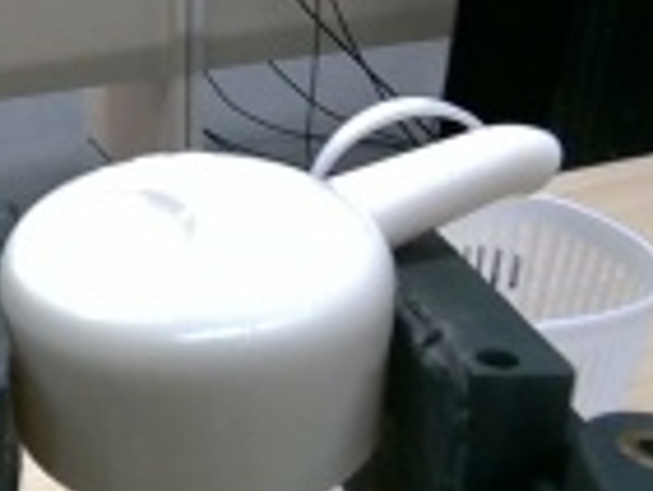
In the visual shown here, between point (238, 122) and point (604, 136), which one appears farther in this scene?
point (238, 122)

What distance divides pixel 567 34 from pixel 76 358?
155.9 cm

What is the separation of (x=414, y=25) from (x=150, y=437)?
2006 millimetres

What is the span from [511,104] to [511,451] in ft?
5.188

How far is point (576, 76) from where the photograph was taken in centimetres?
157.6

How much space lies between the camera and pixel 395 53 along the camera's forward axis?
2.122 meters

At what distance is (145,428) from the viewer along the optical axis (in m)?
0.083

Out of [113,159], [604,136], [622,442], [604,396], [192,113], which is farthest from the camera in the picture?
[113,159]

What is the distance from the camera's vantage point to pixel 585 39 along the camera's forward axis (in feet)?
5.054

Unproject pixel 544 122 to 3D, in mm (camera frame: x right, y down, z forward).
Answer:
(321, -189, 1647)

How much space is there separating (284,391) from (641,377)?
438mm

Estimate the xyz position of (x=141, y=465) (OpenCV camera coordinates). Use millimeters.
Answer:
(-16, 19, 85)

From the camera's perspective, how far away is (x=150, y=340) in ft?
0.267

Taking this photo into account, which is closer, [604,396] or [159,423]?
[159,423]

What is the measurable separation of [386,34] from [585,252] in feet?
5.365

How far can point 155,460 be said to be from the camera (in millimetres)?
84

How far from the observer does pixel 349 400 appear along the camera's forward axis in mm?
90

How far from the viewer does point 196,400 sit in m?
0.083

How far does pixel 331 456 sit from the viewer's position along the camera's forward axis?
0.295ft

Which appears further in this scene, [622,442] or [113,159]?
[113,159]

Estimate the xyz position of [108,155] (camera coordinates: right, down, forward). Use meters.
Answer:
(-0.506, -0.211, 2.309)

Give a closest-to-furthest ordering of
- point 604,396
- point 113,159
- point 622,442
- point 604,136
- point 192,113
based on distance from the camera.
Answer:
point 622,442 → point 604,396 → point 604,136 → point 192,113 → point 113,159
